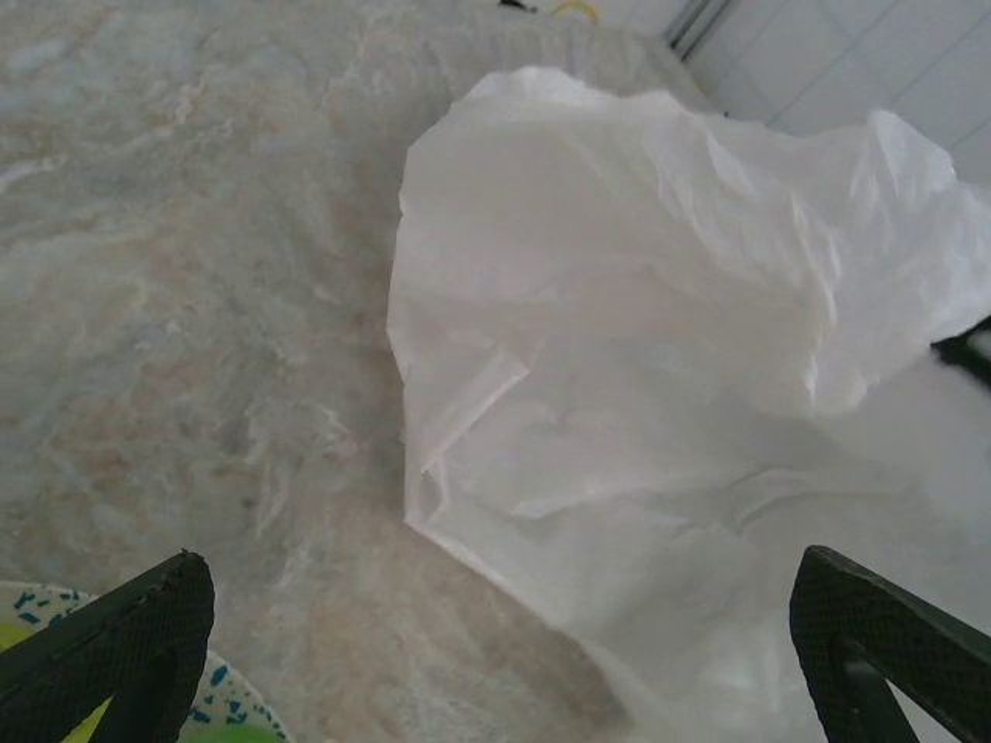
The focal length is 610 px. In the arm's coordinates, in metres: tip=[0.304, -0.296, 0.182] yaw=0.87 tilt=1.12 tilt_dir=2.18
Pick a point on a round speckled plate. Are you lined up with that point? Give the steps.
Round speckled plate: at (237, 697)
Going straight down, the gripper lands at: (286, 689)
Offset right in the picture ≈ -0.019 m
Offset up in the picture ≈ -0.004 m
Picture right, in the arm's axes = (cos(yaw), sin(yaw)) = (cos(0.87), sin(0.87)) = (0.645, 0.764)
Picture up, in the arm's axes = (-sin(yaw), cos(yaw)) = (-0.764, 0.645)
Move = offset right · picture right + offset up · picture up = -0.019 · (0.645, 0.764) + (-0.004) · (-0.764, 0.645) = (-0.009, -0.017) m
Goal = tip + move = (0.304, -0.296) + (-0.009, -0.017) = (0.295, -0.313) m
Length of the move = √((-0.009)² + (-0.017)²) = 0.019 m
Lined up (within 0.02 m)? 0.019 < 0.02, so yes
